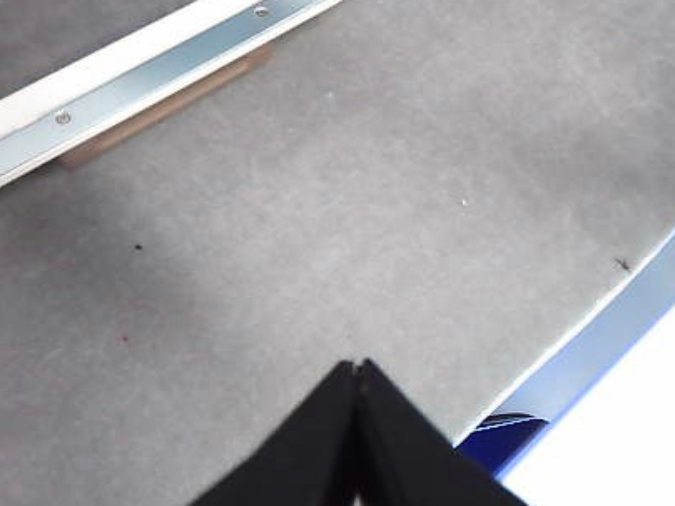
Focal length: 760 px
### What's the range from the camera to point (132, 378), in m?
0.376

### Say the depth of point (261, 483). I need it in m.
0.090

### Let me know how far beyond point (116, 473) point (86, 154) sits along the viewing direction. I need it in m.
0.056

